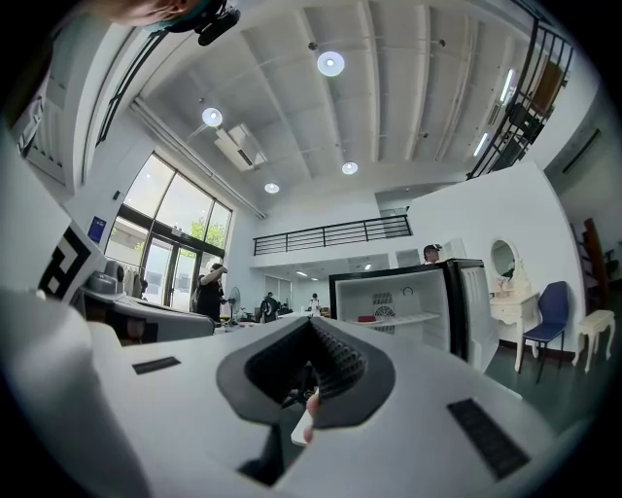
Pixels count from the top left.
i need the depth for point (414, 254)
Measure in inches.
Its depth is about 167.8 in.
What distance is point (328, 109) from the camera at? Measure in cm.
Depth: 306.8 cm.
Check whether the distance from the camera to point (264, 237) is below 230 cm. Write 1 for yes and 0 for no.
0
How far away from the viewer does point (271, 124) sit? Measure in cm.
Depth: 347.9 cm.
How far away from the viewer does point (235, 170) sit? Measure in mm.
About 4711 mm from the camera.
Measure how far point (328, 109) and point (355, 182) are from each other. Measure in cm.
I get 277.7 cm.
